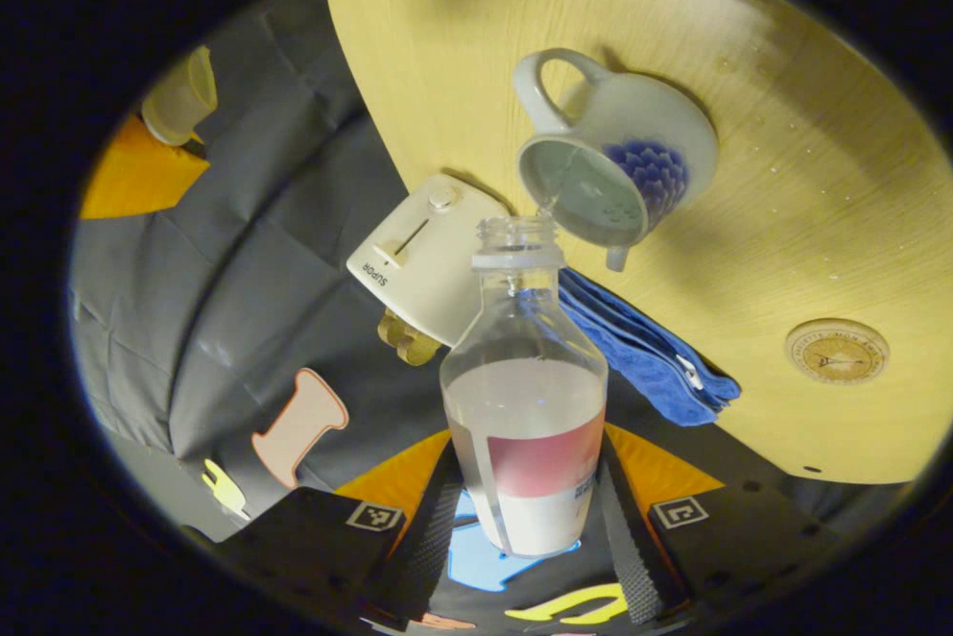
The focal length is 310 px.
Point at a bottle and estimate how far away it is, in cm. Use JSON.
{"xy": [522, 372], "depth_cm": 9.0}
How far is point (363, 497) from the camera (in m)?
0.07
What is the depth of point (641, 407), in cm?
48.3
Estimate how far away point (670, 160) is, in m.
0.10
